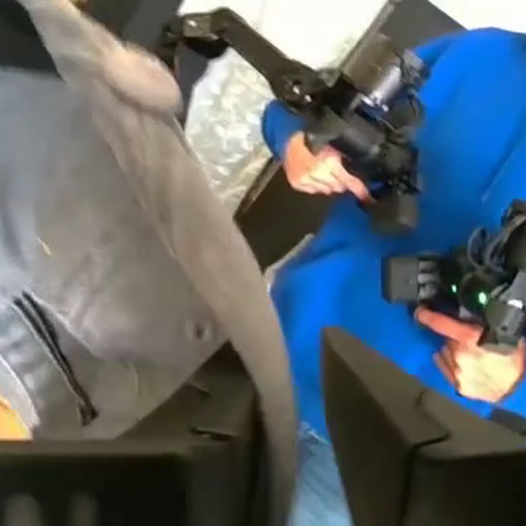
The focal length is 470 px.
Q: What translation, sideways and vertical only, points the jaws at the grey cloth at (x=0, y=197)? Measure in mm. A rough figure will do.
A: Left 90 mm, then up 26 mm
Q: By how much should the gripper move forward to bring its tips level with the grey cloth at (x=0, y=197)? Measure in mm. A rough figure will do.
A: Around 46 mm
